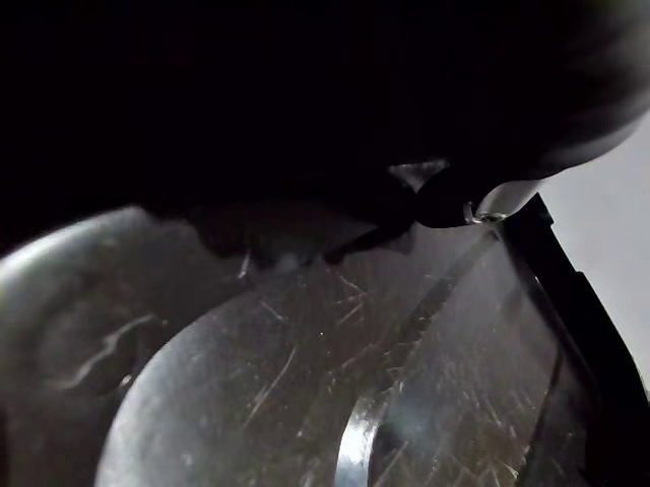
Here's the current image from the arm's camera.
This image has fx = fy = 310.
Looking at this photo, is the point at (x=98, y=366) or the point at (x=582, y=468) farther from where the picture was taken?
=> the point at (x=582, y=468)
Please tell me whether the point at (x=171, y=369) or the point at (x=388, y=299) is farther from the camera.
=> the point at (x=388, y=299)
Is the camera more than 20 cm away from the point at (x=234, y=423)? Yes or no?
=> no
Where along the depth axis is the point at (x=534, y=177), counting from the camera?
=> around 8.3 cm
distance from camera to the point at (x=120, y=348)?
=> around 8.2 cm
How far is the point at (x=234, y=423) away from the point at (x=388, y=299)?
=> around 6.8 cm
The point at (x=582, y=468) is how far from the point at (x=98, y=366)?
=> around 20.2 cm
